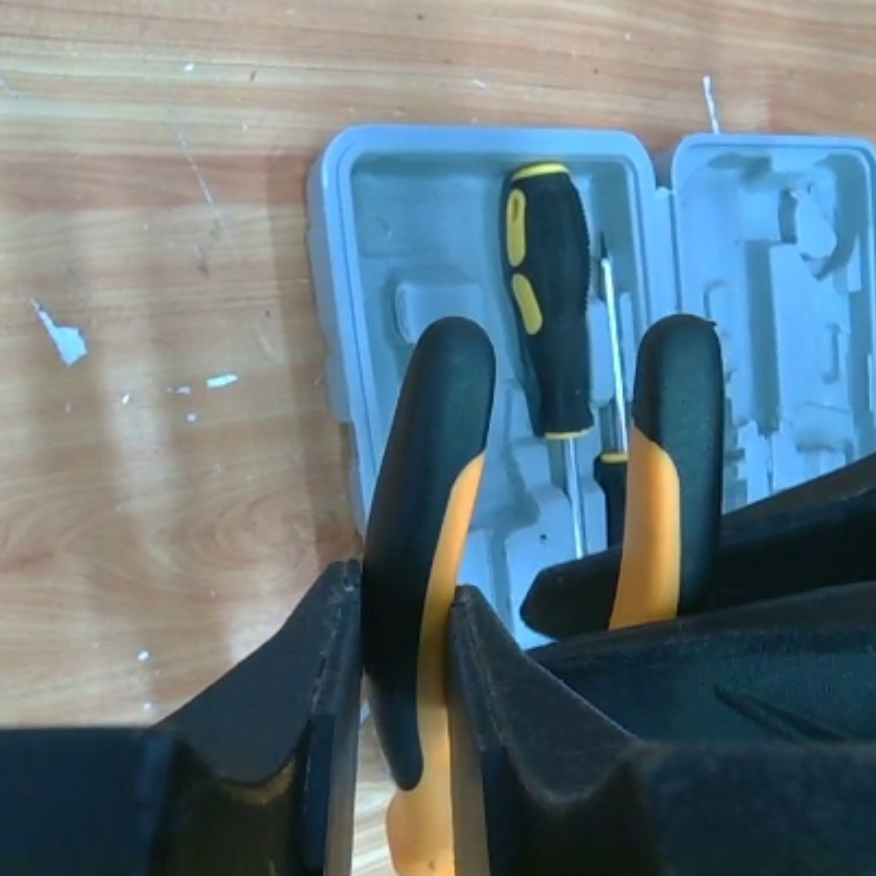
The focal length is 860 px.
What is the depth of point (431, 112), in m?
0.262
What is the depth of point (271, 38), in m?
0.236
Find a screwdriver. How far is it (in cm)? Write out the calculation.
Location: (545, 221)
Edges: (522, 362), (589, 357)
Apparent size = √((589 - 522)² + (362 - 357)²) = 67 px
Physical size ≈ 2.1 cm
Depth = focal length × physical size / apparent size = 860 × 2.1 / 67 = 27.0 cm
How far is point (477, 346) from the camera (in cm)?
12.5
